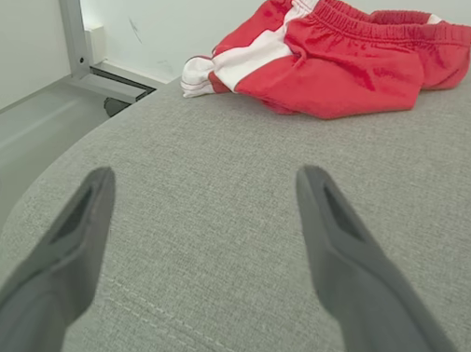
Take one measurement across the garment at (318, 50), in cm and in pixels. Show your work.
Actual span ≈ 20.3 cm
Endpoints: (227, 35), (465, 75)
Apparent span = √((465 - 227)² + (75 - 35)²) = 241 px
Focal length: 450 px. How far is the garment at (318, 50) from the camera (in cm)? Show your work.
Distance = focal length × actual span / apparent span = 450 × 20.3 / 241 = 37.9 cm
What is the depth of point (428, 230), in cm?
25.7
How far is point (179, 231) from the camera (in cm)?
28.0
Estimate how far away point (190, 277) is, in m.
0.26
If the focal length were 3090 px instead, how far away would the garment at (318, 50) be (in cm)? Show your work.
Distance = focal length × actual span / apparent span = 3090 × 20.3 / 241 = 260.3 cm
